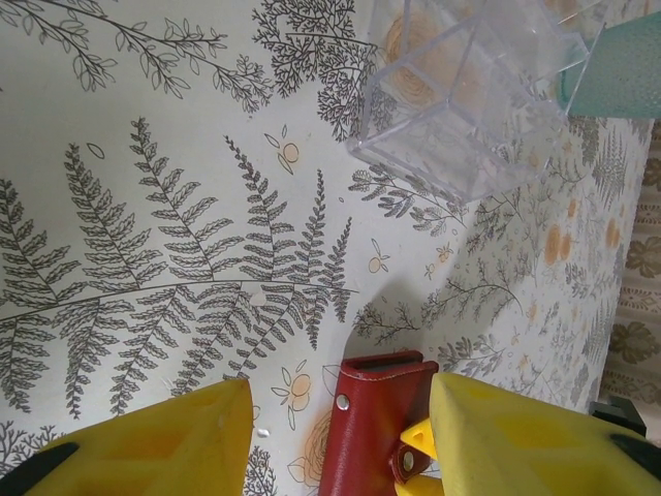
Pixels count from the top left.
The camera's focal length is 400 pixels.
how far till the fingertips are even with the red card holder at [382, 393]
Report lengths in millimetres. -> 71 millimeters along the approach axis.
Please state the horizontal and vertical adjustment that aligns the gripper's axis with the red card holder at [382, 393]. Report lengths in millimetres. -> Go 21 millimeters right and 72 millimeters down.
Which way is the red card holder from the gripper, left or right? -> Right, as far as I can tell.
